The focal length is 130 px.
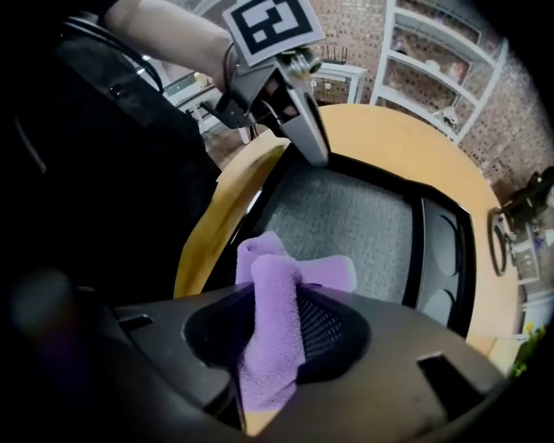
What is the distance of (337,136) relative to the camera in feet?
0.726

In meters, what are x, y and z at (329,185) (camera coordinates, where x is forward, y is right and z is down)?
(0.176, 0.074, -0.047)

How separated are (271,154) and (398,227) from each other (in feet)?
0.785

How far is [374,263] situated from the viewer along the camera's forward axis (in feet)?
0.426

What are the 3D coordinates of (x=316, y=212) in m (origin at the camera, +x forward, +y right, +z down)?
(0.165, 0.050, -0.008)

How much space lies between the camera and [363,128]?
233mm

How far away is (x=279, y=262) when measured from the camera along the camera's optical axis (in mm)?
95

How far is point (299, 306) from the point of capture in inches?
3.49

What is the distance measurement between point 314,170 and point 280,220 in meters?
0.095

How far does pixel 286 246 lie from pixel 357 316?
11.6 cm

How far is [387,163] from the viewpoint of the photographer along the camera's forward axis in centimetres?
17.9

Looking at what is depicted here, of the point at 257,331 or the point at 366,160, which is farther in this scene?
the point at 366,160

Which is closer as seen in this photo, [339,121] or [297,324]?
[297,324]

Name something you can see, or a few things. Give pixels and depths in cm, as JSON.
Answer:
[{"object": "purple cloth", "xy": [275, 303], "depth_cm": 8.3}]

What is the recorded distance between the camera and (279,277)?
91 millimetres

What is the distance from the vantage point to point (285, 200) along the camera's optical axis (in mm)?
179

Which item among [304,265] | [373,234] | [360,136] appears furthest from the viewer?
[360,136]
